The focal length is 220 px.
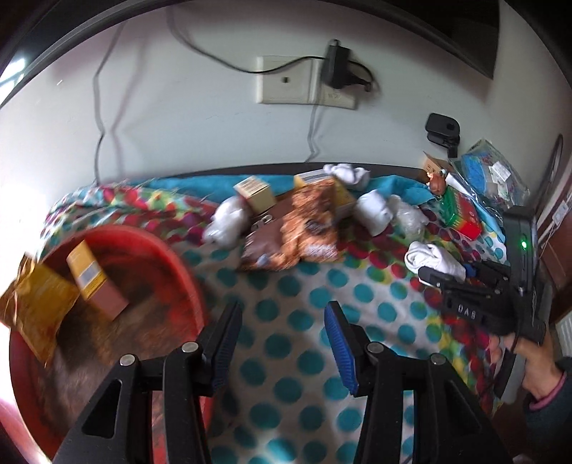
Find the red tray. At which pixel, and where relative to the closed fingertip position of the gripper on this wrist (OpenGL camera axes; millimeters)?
[179, 264], offset (-98, 17, -64)

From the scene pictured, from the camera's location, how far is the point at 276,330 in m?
0.196

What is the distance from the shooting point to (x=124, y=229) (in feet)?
0.712

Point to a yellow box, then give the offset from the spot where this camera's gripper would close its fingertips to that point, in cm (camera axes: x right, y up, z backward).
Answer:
[95, 282], offset (-18.1, -0.1, -2.3)

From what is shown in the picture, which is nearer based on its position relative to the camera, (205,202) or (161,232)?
(161,232)

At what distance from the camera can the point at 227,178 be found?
0.328 m

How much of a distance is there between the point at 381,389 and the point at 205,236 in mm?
231

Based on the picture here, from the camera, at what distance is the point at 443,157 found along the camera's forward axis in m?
0.436

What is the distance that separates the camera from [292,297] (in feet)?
0.722

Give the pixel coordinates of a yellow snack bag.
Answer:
(39, 307)

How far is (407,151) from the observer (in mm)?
419

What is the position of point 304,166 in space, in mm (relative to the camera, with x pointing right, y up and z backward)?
(43, 154, -399)

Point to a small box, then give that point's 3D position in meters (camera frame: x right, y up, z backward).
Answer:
(256, 193), at (-0.031, 0.063, -0.256)

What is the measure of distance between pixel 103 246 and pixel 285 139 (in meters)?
0.345

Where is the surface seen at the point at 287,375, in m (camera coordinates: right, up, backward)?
(0.005, -0.113, -0.168)

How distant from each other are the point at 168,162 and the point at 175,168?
19mm

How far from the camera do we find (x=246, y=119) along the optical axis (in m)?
0.321

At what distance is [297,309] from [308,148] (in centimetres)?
30.8

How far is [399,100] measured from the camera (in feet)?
1.046

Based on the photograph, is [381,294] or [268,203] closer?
[381,294]

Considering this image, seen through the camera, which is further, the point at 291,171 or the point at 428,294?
the point at 291,171
